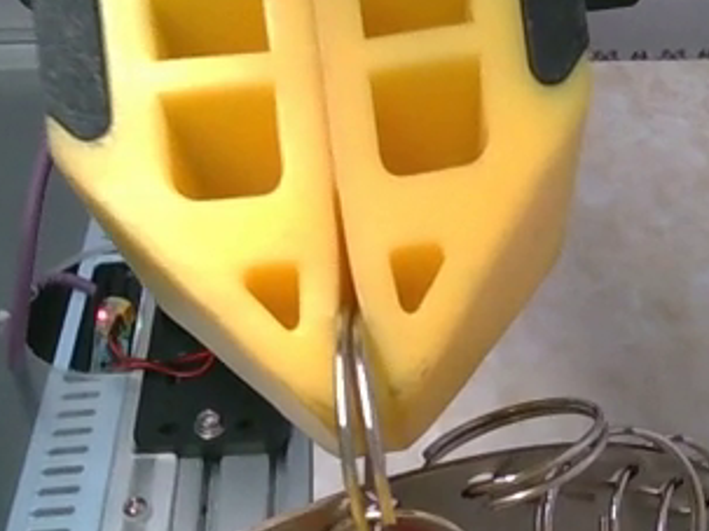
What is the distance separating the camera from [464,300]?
83mm

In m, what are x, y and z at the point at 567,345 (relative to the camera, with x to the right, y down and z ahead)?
(0.112, 0.042, 0.474)

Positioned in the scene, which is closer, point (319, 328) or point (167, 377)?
point (319, 328)

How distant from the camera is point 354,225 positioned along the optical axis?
3.30 inches

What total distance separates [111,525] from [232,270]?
35.3 centimetres

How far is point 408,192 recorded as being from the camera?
0.084m

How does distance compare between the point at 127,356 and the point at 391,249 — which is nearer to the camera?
the point at 391,249

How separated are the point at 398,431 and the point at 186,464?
1.180 feet

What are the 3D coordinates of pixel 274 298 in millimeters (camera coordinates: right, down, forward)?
(-7, 3, 87)

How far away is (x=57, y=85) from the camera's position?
87 mm

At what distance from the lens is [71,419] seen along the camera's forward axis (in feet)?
1.476

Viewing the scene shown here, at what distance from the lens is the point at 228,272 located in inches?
3.31

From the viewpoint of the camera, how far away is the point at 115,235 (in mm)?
88

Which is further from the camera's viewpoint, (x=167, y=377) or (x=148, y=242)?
(x=167, y=377)

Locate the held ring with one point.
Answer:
(356,384)

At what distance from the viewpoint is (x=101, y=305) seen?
509 millimetres

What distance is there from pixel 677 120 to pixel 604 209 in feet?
0.401

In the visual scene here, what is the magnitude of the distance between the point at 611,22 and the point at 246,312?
0.729 metres
